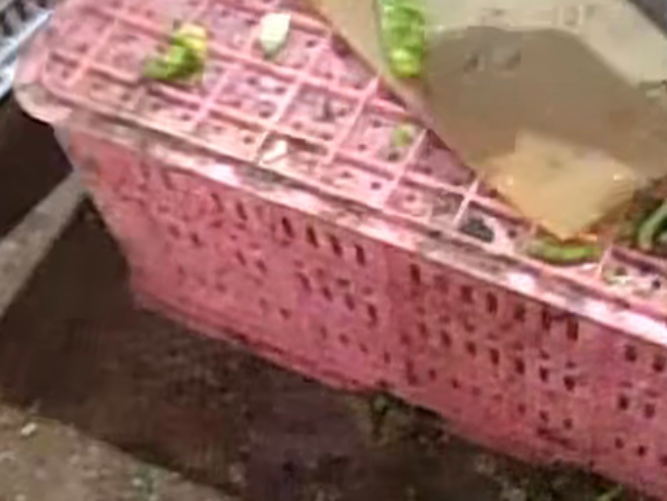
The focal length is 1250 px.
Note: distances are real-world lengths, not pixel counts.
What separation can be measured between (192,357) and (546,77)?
0.407 metres

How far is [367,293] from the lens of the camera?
79.9 centimetres

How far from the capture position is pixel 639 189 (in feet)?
2.232

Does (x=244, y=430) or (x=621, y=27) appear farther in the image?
(x=244, y=430)

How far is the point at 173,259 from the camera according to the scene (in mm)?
924

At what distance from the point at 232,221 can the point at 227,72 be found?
9.9cm

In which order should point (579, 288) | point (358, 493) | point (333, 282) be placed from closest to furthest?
point (579, 288) < point (333, 282) < point (358, 493)

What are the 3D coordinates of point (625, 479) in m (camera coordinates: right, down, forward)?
(0.206, 0.163, 0.868)

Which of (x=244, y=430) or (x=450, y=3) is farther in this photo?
(x=244, y=430)

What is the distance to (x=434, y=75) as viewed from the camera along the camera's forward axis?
2.430ft

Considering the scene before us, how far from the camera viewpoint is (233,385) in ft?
3.218

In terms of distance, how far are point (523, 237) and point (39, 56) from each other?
325 mm

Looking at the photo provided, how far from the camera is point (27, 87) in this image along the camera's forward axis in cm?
78.1

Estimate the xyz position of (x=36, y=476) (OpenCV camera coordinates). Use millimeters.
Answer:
(-216, 166, 962)

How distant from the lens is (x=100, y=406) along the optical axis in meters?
0.988

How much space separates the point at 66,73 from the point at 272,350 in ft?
0.913

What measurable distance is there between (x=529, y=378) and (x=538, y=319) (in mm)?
86

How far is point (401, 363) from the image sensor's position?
2.876 feet

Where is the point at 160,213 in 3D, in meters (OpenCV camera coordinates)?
(-0.115, -0.025, 0.867)

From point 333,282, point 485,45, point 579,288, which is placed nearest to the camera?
point 579,288

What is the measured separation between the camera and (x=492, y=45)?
0.731 meters

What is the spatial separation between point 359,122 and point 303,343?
229 mm

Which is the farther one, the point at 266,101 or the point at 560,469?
the point at 560,469
